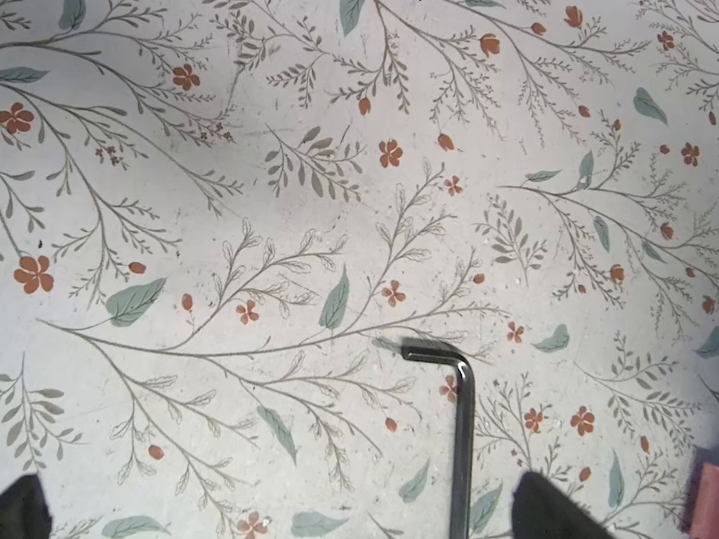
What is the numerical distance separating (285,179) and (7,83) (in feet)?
0.506

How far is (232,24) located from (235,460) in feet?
0.746

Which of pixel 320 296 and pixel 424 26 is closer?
pixel 320 296

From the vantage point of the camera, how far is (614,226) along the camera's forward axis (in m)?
0.354

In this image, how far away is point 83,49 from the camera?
227mm

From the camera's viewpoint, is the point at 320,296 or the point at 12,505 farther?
the point at 320,296

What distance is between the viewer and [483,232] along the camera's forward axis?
31.5 centimetres

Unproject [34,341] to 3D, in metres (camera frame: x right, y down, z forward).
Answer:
(-0.160, 0.034, 0.213)

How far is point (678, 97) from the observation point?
386mm

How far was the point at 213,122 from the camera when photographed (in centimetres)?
25.3

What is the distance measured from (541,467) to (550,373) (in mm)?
53

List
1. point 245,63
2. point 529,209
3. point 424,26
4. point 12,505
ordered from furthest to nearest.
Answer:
1. point 529,209
2. point 424,26
3. point 245,63
4. point 12,505

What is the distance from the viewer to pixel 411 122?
30.1 centimetres

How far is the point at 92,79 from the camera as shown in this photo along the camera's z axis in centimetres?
22.8

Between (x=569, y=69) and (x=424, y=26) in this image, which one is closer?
(x=424, y=26)

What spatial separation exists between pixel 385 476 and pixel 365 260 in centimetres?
11.3

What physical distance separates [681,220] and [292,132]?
285 mm

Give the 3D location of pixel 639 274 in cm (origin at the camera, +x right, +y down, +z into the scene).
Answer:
(18.4, 0.1, 35.9)

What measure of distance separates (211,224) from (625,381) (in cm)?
28.2

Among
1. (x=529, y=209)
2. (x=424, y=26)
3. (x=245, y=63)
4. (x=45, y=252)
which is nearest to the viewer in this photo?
(x=45, y=252)

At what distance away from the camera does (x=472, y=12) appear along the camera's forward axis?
0.323 metres

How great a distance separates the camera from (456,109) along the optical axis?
314 mm

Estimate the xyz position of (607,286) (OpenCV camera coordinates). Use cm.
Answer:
(15.9, 0.9, 34.8)
